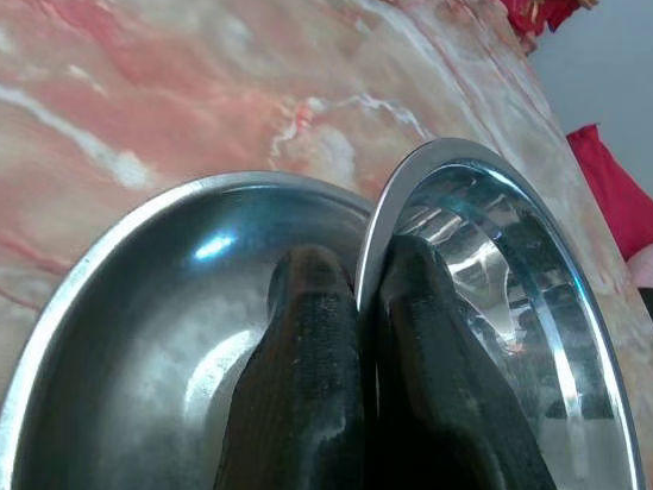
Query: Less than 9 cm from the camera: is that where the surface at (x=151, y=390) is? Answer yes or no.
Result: no
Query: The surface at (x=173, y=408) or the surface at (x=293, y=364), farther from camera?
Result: surface at (x=173, y=408)
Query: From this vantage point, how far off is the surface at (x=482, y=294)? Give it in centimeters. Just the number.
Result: 18.2
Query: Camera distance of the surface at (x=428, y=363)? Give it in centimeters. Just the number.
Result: 6.3
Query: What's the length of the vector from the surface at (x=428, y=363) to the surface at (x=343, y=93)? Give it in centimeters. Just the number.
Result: 27.5
